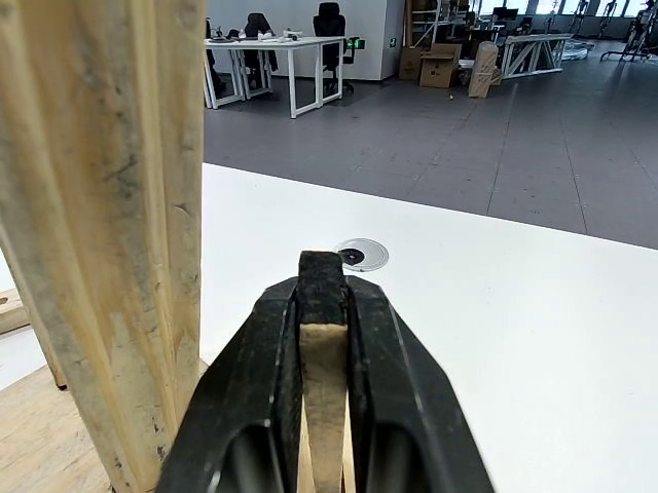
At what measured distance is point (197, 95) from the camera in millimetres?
65

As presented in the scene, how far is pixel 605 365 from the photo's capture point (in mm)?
225

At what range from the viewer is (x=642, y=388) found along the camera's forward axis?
0.210 metres

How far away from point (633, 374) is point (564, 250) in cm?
14.6

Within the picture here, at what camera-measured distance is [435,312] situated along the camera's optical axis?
268 mm

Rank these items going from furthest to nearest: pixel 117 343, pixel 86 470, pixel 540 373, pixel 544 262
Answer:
1. pixel 544 262
2. pixel 540 373
3. pixel 86 470
4. pixel 117 343

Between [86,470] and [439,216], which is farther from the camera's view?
[439,216]

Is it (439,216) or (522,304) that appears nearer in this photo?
(522,304)

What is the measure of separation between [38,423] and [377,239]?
1.007 ft

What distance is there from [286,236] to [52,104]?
309 millimetres

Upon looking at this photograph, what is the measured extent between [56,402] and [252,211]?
28.1 centimetres

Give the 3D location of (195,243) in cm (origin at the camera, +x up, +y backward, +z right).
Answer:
(0.6, -7.7, -3.2)

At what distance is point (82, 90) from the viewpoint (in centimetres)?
5.3

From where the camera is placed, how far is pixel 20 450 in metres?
0.161

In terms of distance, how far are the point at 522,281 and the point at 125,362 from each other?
31.6 cm

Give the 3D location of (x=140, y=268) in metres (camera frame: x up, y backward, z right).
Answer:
(-0.001, -0.071, -0.042)

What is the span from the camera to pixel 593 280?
0.954 feet

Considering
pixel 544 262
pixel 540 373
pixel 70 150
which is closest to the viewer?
pixel 70 150

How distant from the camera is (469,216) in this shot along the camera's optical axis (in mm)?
383

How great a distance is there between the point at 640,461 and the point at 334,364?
0.225 meters

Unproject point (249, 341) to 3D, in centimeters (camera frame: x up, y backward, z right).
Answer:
(-1.6, -6.5, -1.6)

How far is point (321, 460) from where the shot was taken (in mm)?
106

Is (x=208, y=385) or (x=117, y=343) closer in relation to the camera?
(x=208, y=385)
